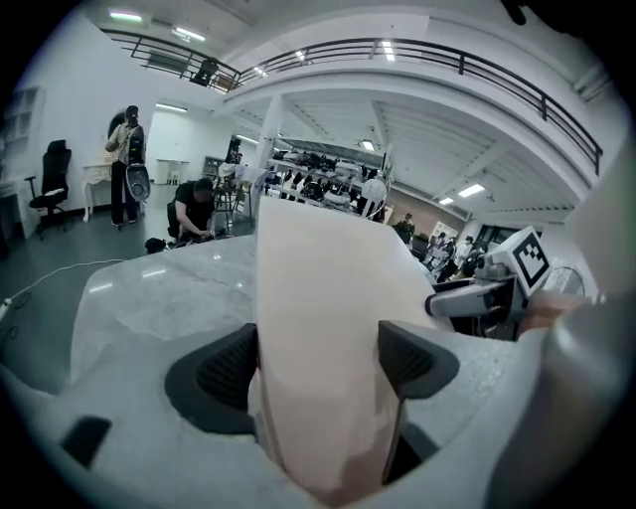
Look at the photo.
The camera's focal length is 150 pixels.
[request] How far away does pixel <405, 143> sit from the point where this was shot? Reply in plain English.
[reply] Pixel <405, 143> lies at roughly 266.2 centimetres from the camera.
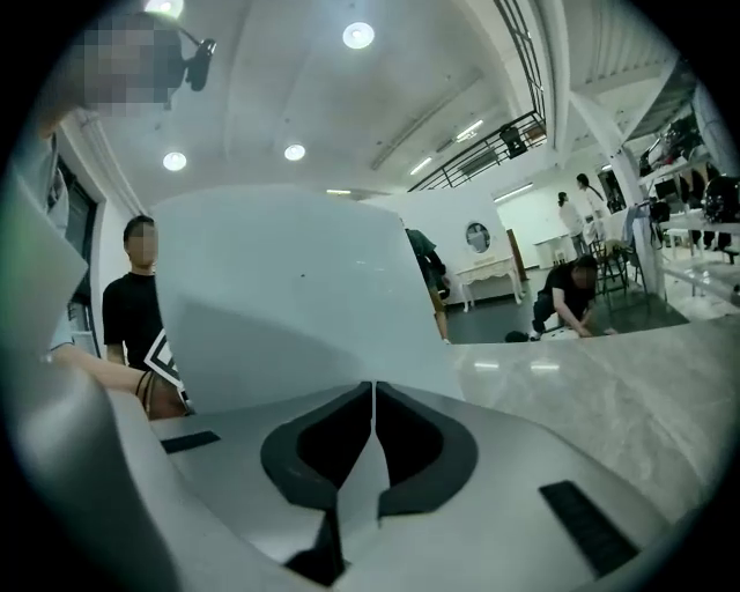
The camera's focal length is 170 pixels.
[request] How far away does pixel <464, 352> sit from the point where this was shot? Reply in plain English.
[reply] Pixel <464, 352> lies at roughly 42.3 centimetres from the camera.
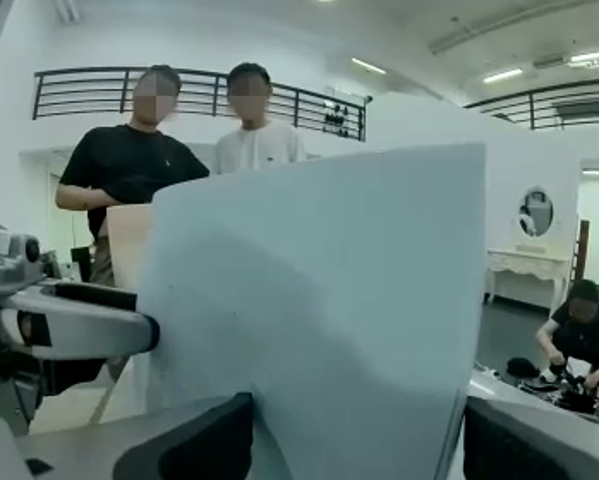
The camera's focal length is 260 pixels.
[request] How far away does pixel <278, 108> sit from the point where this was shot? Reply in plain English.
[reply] Pixel <278, 108> lies at roughly 487.8 centimetres from the camera.
